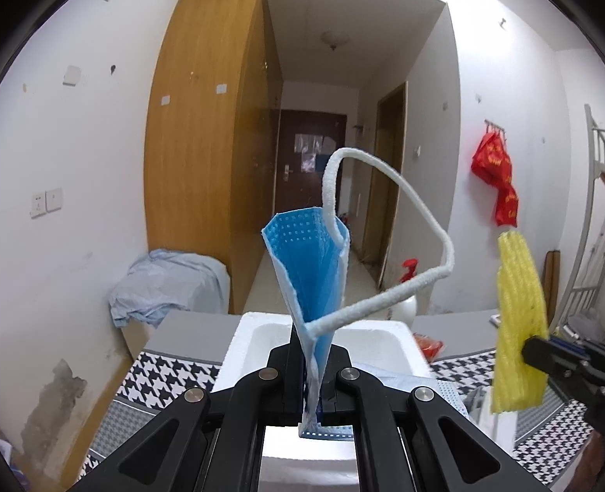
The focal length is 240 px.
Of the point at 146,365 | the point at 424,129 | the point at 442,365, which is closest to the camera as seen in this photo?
the point at 146,365

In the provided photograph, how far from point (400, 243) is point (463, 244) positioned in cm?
66.2

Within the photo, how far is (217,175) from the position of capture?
1234 millimetres

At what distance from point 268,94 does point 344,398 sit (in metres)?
2.644

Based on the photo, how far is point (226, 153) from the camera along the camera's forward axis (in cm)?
120.0

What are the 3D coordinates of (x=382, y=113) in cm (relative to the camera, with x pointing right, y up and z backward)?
(90.4, 154.0, -235.3)

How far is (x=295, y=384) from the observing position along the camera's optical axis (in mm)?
71

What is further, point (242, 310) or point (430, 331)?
point (242, 310)

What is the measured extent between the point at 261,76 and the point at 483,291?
2415 mm

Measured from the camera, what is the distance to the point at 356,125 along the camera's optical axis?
3359 mm

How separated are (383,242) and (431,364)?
91.51 inches

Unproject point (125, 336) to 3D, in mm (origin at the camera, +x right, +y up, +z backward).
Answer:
(-946, -457, -946)

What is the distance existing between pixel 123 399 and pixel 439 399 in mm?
416

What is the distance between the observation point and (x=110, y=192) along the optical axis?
2.968ft

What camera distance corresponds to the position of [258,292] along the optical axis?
2.089 metres

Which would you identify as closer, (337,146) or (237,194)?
(237,194)

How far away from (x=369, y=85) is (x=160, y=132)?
112.85 inches

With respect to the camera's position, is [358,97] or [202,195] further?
[358,97]

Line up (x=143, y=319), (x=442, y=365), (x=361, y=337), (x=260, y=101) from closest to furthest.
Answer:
(x=361, y=337) < (x=442, y=365) < (x=143, y=319) < (x=260, y=101)

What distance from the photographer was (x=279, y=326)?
0.235m

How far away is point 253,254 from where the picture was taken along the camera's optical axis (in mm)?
2256

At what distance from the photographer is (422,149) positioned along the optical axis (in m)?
1.535

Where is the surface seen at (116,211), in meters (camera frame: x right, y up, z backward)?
(-0.983, 0.204, -0.983)
